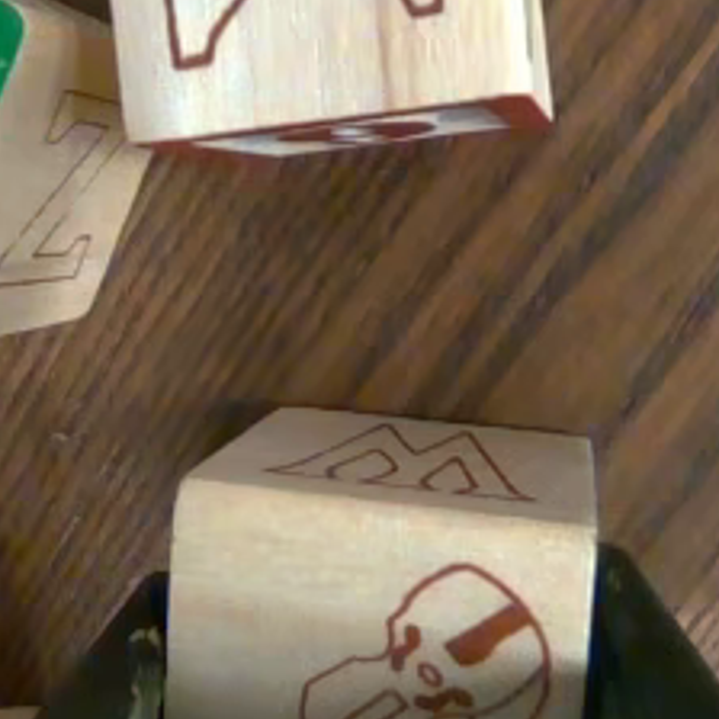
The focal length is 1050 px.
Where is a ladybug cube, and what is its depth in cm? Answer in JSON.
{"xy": [380, 534], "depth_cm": 7.5}
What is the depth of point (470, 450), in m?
0.092
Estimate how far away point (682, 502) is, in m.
0.098
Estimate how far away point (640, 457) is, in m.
0.099
